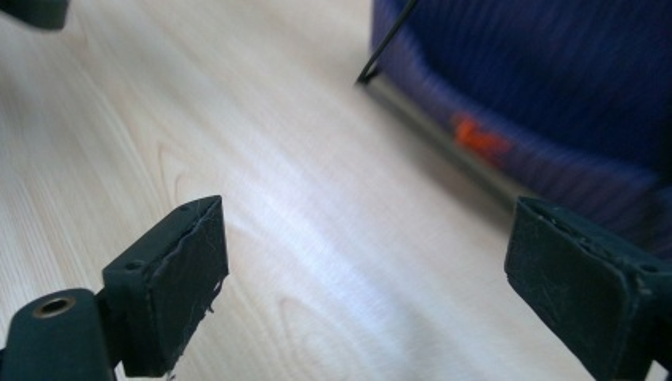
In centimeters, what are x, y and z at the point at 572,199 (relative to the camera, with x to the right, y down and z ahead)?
(10.6, 0.4, 15.3)

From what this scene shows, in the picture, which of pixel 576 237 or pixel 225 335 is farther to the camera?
pixel 225 335

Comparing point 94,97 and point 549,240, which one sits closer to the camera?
point 549,240

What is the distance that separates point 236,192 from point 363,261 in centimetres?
8.1

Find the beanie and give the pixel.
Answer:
[547,88]

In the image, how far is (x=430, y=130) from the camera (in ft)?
0.710

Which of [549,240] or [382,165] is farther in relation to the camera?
[382,165]

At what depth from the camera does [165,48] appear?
0.886ft

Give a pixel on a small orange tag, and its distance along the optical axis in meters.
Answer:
(477,137), 0.167 meters

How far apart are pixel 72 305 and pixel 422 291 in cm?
13.9

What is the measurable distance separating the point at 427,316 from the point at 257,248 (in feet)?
0.292

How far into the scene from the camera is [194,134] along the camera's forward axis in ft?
0.725

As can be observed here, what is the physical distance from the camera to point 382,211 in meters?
0.187

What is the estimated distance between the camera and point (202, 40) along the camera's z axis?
0.899ft

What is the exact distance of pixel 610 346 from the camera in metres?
0.063

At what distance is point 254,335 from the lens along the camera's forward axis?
0.155 m

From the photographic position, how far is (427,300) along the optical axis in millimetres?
162

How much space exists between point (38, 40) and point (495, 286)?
14.86 inches

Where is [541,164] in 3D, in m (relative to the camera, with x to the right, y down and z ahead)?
(0.090, -0.011, 0.150)
